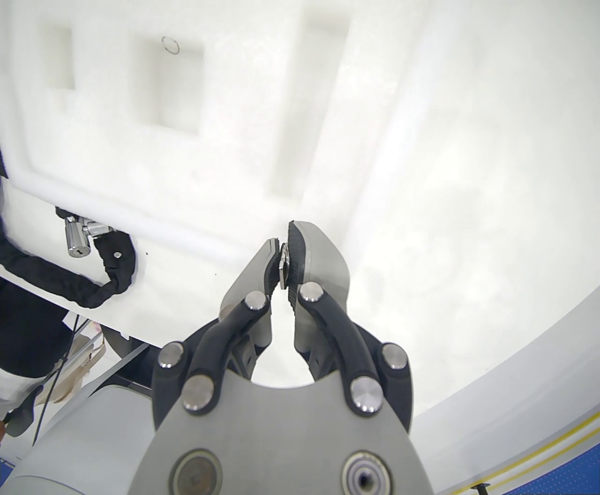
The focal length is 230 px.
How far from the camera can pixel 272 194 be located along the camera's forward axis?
210 mm

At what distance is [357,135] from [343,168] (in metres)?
0.028

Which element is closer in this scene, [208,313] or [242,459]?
[242,459]

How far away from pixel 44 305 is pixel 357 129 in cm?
79.9

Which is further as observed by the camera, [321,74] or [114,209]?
[114,209]

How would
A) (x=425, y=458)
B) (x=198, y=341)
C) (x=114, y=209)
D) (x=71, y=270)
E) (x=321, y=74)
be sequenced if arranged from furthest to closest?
(x=425, y=458)
(x=71, y=270)
(x=114, y=209)
(x=321, y=74)
(x=198, y=341)

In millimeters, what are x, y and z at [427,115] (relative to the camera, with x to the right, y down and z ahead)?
(110, -98, 166)

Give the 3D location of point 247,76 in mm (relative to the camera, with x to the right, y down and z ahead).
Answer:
(-30, -123, 165)

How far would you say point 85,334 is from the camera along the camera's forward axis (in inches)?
36.86

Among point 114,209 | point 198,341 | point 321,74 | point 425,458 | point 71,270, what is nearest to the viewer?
point 198,341

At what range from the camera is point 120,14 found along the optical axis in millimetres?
146

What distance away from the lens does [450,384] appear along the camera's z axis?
321mm

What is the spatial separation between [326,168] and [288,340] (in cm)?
23.5

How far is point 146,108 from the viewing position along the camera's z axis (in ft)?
0.609

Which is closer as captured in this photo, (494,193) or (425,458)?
(494,193)

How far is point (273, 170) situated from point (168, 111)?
9.9 centimetres

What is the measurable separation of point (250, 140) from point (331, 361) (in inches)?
6.91

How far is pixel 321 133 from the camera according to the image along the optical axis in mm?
179

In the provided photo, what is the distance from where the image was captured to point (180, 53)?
16.2 centimetres

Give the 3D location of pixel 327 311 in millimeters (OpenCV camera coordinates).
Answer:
(14, 25, 77)

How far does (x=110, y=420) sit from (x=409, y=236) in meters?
0.552

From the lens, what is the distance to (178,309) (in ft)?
0.991

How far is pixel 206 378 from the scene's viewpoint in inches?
2.37
